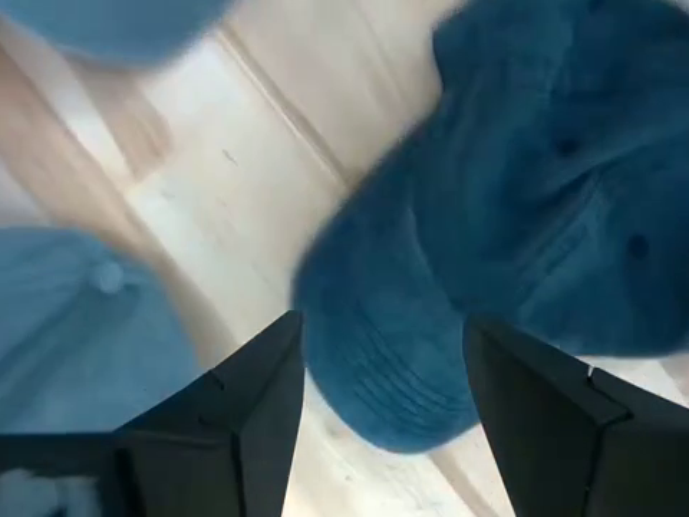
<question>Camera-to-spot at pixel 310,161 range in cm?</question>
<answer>24.8cm.</answer>
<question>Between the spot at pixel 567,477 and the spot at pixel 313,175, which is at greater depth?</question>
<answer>The spot at pixel 313,175.</answer>
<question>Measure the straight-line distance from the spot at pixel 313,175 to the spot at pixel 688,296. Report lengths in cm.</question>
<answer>18.5cm.</answer>
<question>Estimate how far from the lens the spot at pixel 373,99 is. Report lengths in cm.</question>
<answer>24.1cm.</answer>
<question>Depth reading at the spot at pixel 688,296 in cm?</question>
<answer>20.3cm.</answer>
